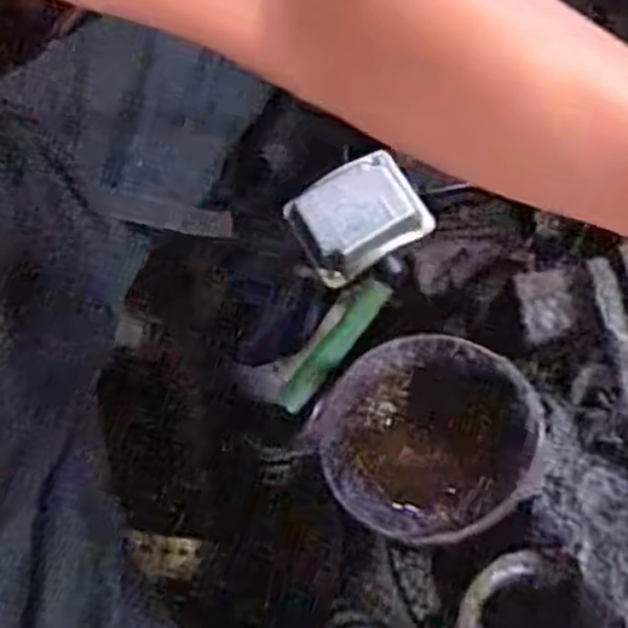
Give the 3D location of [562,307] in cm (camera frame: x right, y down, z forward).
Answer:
(14.9, -0.6, 49.1)

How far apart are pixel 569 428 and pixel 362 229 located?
7.07 inches

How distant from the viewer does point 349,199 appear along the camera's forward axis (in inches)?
21.82

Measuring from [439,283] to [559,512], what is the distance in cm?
18.4

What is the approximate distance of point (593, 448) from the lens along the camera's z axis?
475 millimetres

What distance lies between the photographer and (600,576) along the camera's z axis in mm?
458

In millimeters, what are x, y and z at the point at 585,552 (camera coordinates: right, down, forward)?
(146, 125, 462)

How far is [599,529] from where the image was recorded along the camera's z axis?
462 mm

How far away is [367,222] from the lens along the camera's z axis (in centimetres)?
54.8

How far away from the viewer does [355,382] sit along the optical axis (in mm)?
530

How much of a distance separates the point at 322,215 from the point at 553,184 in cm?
28.6

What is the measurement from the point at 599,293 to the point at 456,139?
241 millimetres

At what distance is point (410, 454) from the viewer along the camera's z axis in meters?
0.53

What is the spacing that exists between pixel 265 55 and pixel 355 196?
0.911ft

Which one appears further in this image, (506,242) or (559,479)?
(506,242)

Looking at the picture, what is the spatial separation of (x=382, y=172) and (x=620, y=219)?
11.40 inches

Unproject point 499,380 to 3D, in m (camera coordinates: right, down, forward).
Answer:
(0.110, 0.037, 0.492)

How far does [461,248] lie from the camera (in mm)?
593

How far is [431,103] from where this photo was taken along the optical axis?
0.27 metres
